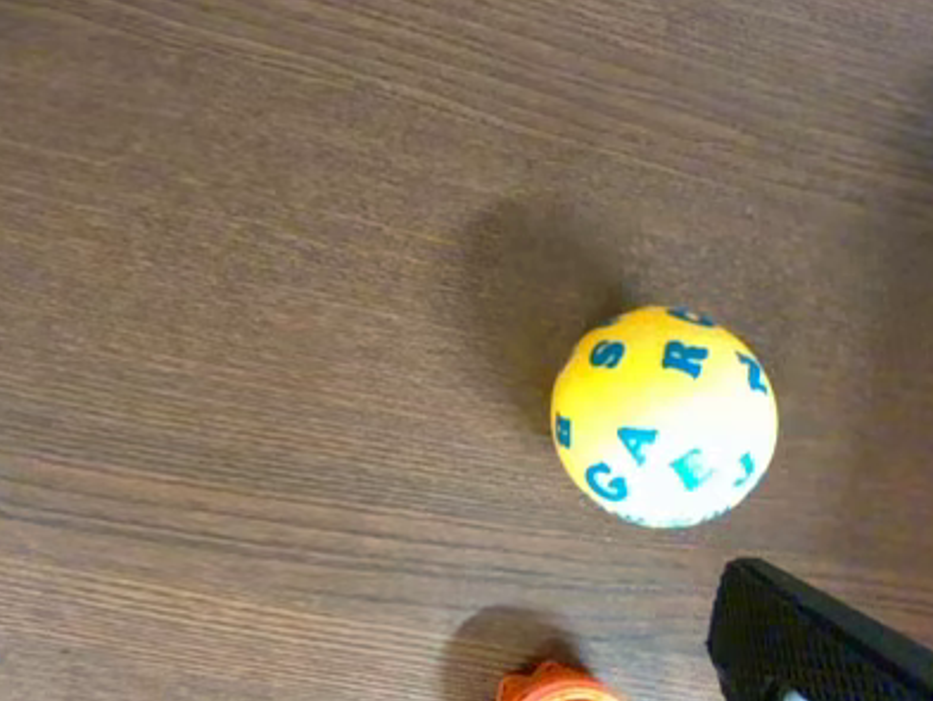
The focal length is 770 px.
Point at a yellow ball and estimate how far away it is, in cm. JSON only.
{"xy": [665, 409], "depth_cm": 21.1}
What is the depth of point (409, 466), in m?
0.264
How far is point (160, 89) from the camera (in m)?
0.261
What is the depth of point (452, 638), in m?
0.262
